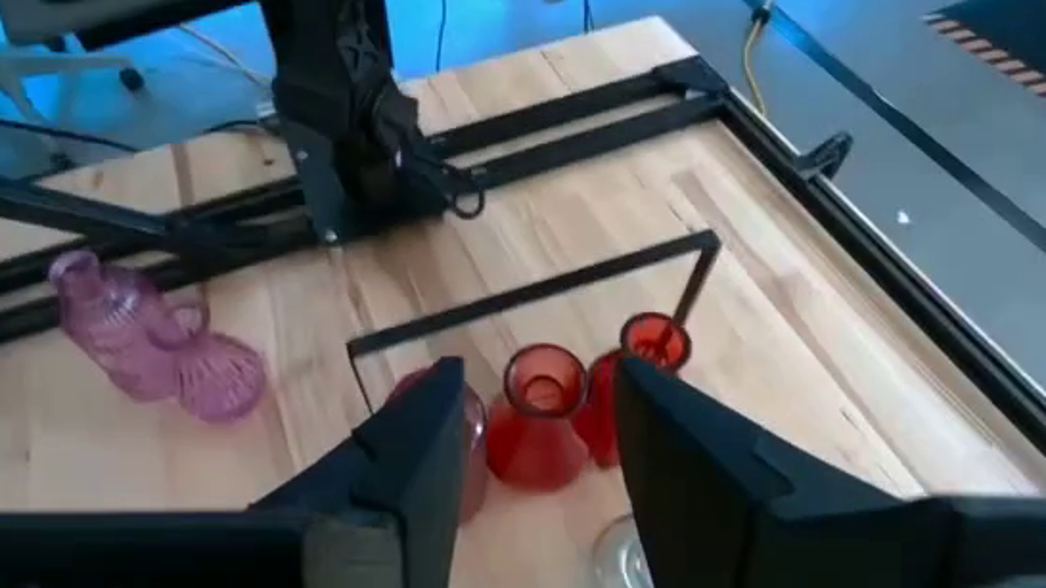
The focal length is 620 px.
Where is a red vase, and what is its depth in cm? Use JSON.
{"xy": [537, 447], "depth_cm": 33.8}
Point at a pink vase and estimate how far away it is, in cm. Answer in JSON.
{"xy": [112, 303], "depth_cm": 40.2}
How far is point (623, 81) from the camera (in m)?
0.675
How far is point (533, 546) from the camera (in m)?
0.366
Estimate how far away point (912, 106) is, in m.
1.962
